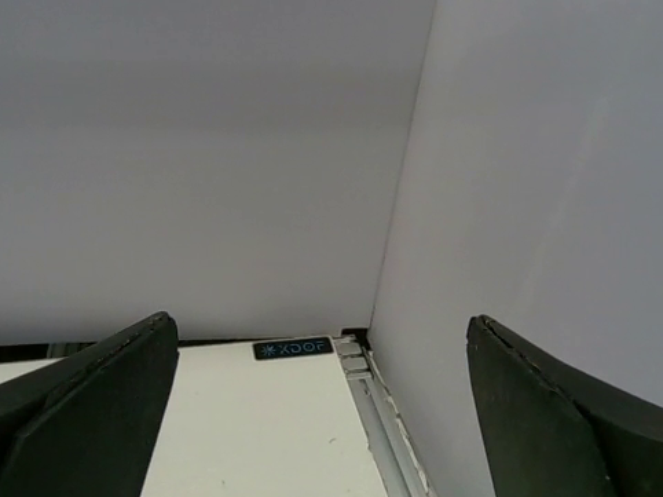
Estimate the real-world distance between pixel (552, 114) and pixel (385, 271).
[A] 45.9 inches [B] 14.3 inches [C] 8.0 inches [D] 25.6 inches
[B]
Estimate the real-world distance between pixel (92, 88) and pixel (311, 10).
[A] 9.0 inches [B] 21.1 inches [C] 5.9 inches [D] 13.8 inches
[A]
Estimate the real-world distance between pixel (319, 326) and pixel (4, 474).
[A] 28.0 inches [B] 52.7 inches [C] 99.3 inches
[A]
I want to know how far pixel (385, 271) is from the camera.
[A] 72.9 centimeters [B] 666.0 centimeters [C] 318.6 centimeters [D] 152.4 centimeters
[A]
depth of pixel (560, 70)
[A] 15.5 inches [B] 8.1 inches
[A]
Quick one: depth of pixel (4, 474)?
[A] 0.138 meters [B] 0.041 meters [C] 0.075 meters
[C]
